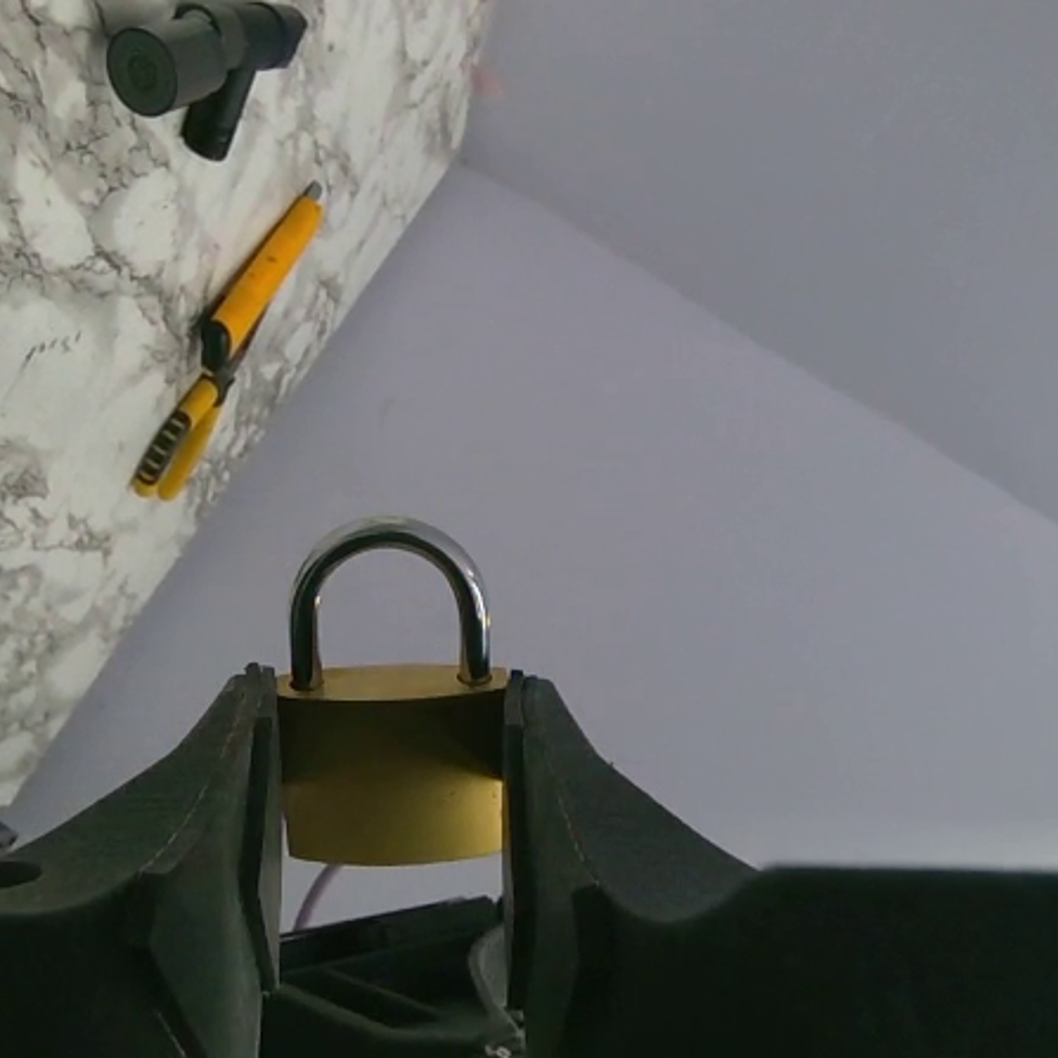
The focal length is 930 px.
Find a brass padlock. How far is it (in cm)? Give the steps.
Position in the image: (391, 746)
Endpoints: (391, 519), (391, 865)
Apparent size = 865 - 519 = 346 px
Real size ≈ 5.3 cm
Distance = focal length · real size / apparent size = 930 · 5.3 / 346 = 14.2 cm
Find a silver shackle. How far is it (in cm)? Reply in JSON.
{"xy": [301, 621], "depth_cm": 14.2}
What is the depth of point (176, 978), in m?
0.075
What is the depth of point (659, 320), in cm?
90.0
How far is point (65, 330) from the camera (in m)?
0.413
